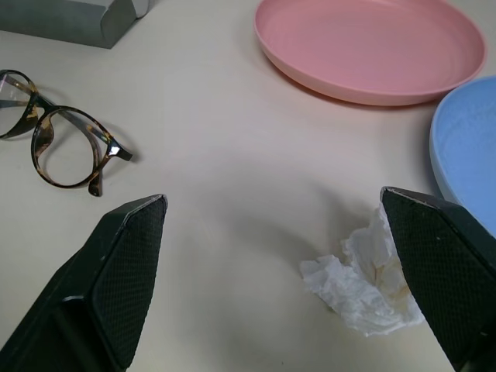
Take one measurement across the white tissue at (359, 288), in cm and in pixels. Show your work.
Physical size ≈ 4.5 cm
Edge pixels: (342, 241), (376, 334)
Size in pixels = √((376 - 342)² + (334 - 241)²) = 99 px
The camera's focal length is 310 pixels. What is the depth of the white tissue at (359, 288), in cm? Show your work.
Depth = focal length × physical size / size in pixels = 310 × 4.5 / 99 = 14.1 cm
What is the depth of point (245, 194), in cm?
17.9
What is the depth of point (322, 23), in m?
0.30
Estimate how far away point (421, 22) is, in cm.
30.2
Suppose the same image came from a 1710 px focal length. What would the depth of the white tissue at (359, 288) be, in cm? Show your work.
Depth = focal length × physical size / size in pixels = 1710 × 4.5 / 99 = 77.7 cm
